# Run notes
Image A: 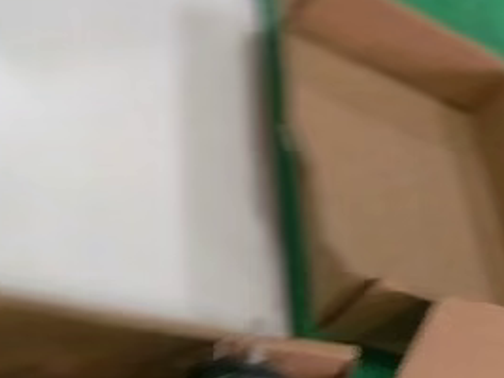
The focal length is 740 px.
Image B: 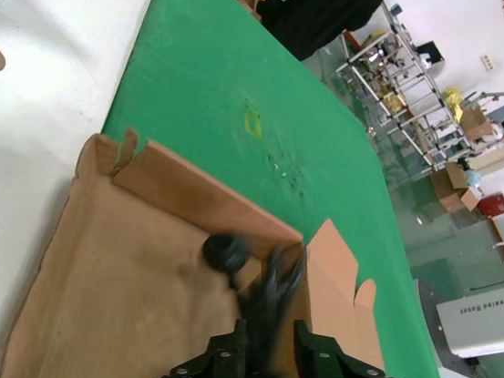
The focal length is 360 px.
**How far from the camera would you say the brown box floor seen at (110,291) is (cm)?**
23.1

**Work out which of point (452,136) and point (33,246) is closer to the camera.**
point (33,246)

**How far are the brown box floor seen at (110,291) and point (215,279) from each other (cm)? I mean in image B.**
9.7

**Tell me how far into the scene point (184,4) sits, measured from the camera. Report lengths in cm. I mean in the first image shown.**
49.5

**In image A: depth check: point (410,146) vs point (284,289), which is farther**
point (410,146)

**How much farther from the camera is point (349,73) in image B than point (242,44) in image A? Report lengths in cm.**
406.8

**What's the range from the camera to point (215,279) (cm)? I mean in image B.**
30.5

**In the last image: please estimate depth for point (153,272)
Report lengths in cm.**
26.2

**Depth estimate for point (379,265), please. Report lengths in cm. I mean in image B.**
57.1

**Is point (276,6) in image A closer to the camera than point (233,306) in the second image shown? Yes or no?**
No

